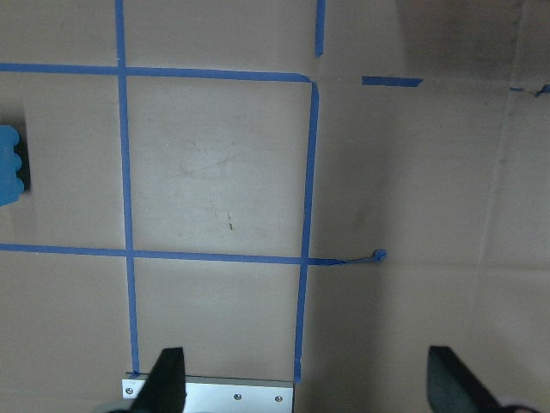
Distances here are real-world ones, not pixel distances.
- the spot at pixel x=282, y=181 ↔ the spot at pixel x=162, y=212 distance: 0.166 m
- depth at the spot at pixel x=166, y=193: 0.526 m
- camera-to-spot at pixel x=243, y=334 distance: 0.572 m
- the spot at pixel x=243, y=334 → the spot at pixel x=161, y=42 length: 0.404 m
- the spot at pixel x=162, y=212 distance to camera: 0.533 m
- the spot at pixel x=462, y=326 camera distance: 0.565 m
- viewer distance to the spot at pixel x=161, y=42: 0.481 m
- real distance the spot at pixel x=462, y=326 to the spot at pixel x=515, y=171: 0.226 m
